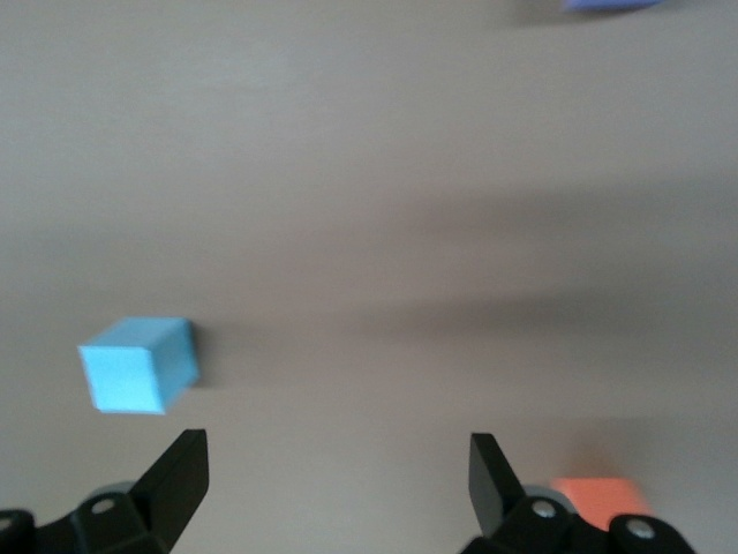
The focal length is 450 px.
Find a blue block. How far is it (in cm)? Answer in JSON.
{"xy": [140, 362], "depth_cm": 35.2}
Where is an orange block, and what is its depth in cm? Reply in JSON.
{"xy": [601, 499], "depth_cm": 39.2}
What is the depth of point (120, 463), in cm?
46.7
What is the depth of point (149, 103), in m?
0.348
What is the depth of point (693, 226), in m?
0.334
